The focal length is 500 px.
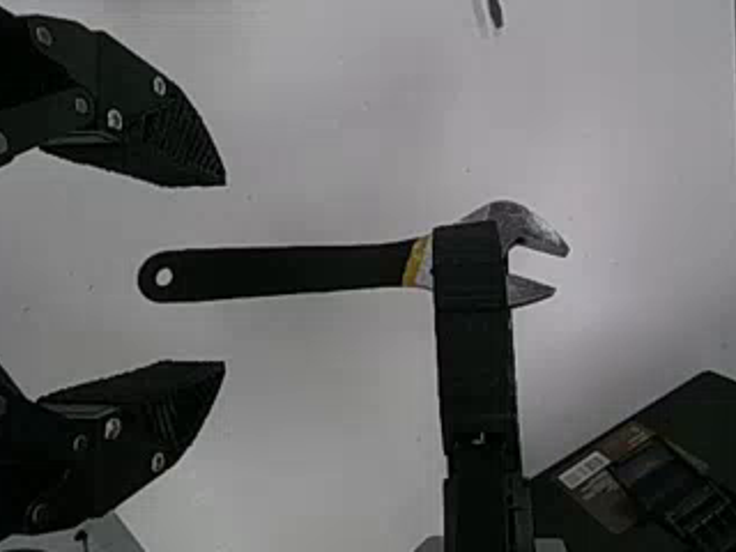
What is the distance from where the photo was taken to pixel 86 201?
279 millimetres

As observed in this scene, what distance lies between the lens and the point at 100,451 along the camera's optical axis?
12.6 cm

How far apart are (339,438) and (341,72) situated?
258mm

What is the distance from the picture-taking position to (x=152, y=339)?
1.022ft

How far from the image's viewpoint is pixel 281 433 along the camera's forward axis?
1.180 feet

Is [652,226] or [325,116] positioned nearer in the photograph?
[325,116]

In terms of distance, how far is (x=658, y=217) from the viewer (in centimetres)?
43.3

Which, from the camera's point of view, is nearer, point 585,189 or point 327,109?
point 327,109

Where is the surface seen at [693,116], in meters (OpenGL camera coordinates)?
(0.282, 0.139, -0.416)

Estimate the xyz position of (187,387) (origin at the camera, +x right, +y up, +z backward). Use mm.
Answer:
(-55, -34, -156)

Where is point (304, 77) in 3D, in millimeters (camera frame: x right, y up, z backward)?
(-38, 120, -300)

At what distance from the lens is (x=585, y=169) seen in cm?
39.1

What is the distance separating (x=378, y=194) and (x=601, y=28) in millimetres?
213

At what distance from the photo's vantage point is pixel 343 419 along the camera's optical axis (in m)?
0.375

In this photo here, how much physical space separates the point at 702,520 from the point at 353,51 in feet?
1.370

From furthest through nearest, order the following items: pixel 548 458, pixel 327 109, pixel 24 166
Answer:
pixel 548 458, pixel 327 109, pixel 24 166

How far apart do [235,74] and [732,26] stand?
0.413 meters

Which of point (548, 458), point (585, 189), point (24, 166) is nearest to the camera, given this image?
point (24, 166)

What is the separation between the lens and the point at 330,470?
0.383 m

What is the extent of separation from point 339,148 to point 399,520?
12.18 inches

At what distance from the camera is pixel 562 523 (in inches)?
16.07

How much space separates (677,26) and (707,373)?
34.5 cm

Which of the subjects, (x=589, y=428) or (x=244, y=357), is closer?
(x=244, y=357)
